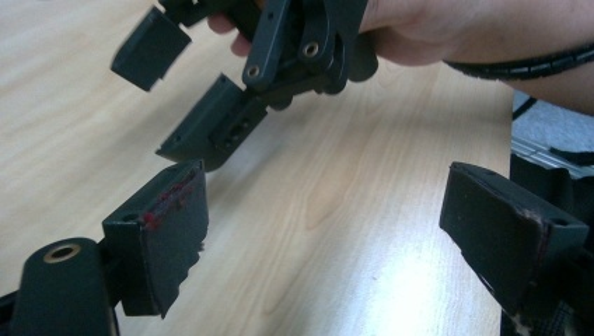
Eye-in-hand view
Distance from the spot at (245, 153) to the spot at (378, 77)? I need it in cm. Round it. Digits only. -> 17
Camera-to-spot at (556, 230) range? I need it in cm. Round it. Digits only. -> 6
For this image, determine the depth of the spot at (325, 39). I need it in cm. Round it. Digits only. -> 10
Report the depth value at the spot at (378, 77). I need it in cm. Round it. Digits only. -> 31
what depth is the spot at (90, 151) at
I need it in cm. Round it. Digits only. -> 22
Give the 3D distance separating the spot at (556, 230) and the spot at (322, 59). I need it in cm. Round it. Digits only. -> 8
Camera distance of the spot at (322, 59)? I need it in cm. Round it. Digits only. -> 10
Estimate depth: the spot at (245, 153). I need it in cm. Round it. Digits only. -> 23
